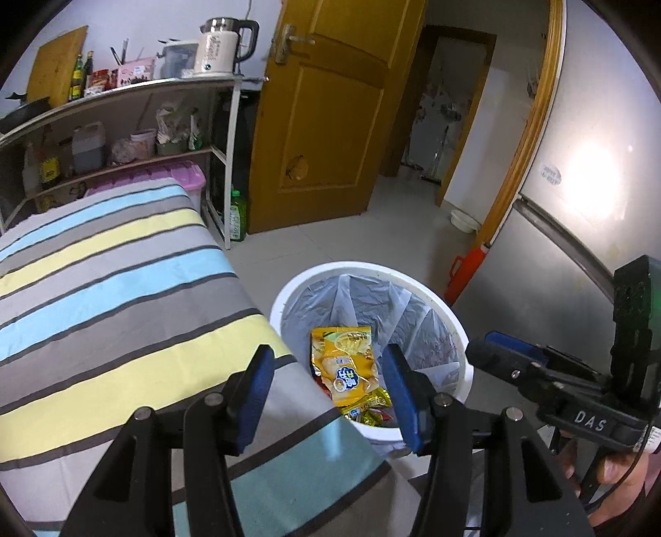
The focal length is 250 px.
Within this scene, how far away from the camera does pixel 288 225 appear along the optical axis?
1.297m

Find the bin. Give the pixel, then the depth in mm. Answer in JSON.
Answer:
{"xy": [464, 380], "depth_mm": 235}

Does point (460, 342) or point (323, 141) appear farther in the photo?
point (323, 141)

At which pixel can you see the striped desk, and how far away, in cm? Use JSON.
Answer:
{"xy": [124, 289], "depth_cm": 17.8}

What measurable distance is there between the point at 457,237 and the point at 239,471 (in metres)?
2.047

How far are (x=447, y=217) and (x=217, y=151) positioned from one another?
1.945 meters

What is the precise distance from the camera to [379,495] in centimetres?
11.2

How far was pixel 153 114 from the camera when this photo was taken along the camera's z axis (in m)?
0.769

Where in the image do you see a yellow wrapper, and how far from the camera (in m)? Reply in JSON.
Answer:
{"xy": [345, 363], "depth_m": 0.367}

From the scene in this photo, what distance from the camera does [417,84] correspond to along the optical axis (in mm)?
2002

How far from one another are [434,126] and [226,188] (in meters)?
3.012

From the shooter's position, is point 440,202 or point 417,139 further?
point 417,139

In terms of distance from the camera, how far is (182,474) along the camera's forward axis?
0.096 m

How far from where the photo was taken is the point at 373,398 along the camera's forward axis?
331 mm

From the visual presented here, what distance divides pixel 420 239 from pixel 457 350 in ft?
4.646

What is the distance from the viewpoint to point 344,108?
3.249ft

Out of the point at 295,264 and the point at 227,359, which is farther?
the point at 295,264

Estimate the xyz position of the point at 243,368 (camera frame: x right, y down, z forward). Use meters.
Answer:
(-0.058, 0.058, 0.162)

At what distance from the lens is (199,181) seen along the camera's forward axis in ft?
2.686

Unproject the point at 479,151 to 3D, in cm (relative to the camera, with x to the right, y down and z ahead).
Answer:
(135.8, -117.6, 174.3)
